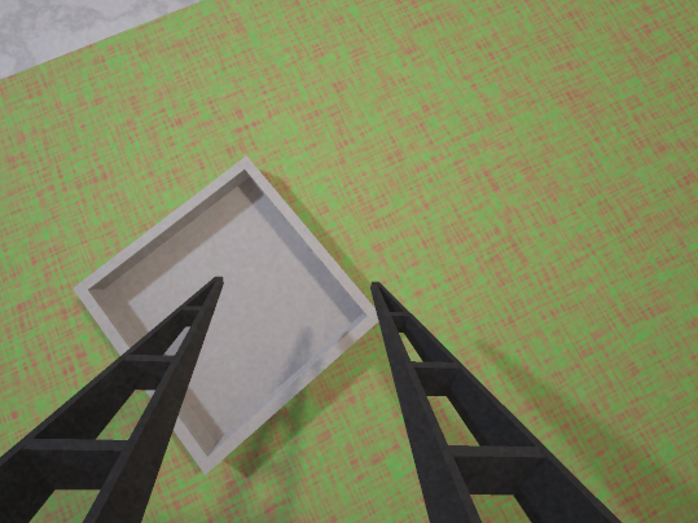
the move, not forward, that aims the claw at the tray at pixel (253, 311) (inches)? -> 1.2 in left / 2.0 in down.
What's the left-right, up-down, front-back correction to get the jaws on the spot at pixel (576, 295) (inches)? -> 7.5 in right / 1.8 in down / 1.8 in forward.
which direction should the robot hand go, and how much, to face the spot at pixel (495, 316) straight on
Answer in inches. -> 5.2 in right / 2.3 in down.
